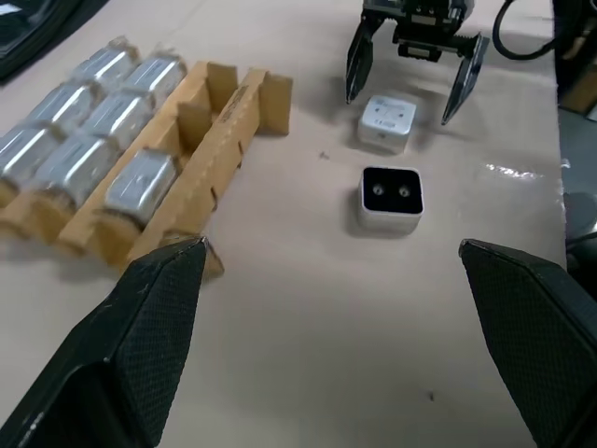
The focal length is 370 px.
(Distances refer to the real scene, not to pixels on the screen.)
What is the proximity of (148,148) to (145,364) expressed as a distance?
0.187m

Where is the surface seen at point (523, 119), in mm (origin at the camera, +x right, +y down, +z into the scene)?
(191, -90, 308)

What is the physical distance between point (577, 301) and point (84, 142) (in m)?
0.251

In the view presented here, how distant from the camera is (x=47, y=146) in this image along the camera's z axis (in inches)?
9.23

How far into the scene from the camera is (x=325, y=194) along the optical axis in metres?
0.263

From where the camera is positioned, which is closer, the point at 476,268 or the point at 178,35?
the point at 476,268

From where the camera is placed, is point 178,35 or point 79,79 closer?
point 79,79

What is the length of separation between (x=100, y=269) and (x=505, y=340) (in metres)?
0.226

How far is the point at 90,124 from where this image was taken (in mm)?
235

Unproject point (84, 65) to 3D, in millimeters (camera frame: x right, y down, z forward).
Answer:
(-158, -119, 270)

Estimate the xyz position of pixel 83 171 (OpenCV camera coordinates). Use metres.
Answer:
(-0.126, -0.032, 0.216)

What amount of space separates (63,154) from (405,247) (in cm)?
21.9

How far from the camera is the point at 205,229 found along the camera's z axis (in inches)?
9.74

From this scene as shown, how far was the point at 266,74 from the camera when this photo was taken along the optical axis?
0.270 meters

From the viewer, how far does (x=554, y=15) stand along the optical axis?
381 millimetres

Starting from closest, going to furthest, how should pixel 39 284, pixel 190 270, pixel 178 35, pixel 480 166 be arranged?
pixel 190 270
pixel 39 284
pixel 480 166
pixel 178 35

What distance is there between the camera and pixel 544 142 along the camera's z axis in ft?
0.961

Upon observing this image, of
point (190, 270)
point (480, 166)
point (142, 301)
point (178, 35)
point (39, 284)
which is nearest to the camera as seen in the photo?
point (142, 301)

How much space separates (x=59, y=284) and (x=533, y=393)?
0.244 meters

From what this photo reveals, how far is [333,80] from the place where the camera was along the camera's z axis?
1.100ft

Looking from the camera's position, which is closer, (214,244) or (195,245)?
(195,245)

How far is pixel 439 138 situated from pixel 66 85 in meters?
0.282

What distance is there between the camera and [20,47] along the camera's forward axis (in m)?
0.334
